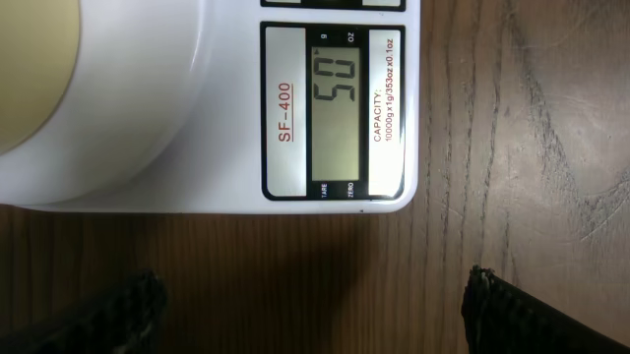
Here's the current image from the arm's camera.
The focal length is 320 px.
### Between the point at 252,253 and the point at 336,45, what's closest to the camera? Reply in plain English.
The point at 336,45 is closer to the camera.

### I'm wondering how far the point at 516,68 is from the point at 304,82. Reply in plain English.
I get 94 mm.

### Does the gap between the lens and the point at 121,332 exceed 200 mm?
No.

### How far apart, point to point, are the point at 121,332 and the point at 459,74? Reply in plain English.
I'd say 153 mm.

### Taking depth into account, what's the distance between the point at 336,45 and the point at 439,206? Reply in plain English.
About 83 mm apart.

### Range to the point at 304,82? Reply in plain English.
That's 124 mm.

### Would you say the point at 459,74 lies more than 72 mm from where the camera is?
Yes.

